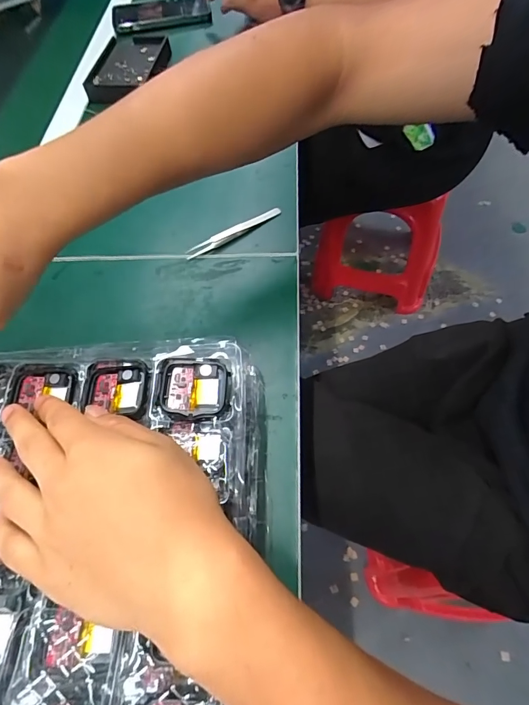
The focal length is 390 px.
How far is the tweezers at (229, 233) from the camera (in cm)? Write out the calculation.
Edges: (186, 257), (280, 209)
Physical span across the line of sight ≈ 11.2 cm
Apparent span = √((280 - 186)² + (257 - 209)²) = 106 px
Depth = focal length · physical span / apparent span = 390 · 11.2 / 106 = 41.2 cm
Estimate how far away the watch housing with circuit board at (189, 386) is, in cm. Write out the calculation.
Edges: (160, 389), (227, 389)
Physical span across the line of sight ≈ 4.5 cm
Apparent span = 227 - 160 = 67 px
Depth = focal length · physical span / apparent span = 390 · 4.5 / 67 = 26.2 cm
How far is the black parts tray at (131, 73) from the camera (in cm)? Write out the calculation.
Edges: (85, 91), (167, 38)
Physical span across the line of sight ≈ 14.8 cm
Apparent span = √((167 - 85)² + (91 - 38)²) = 98 px
Depth = focal length · physical span / apparent span = 390 · 14.8 / 98 = 58.9 cm
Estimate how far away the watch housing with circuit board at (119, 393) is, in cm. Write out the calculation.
Edges: (85, 389), (146, 389)
Physical span across the line of sight ≈ 4.2 cm
Apparent span = 146 - 85 = 61 px
Depth = focal length · physical span / apparent span = 390 · 4.2 / 61 = 26.9 cm
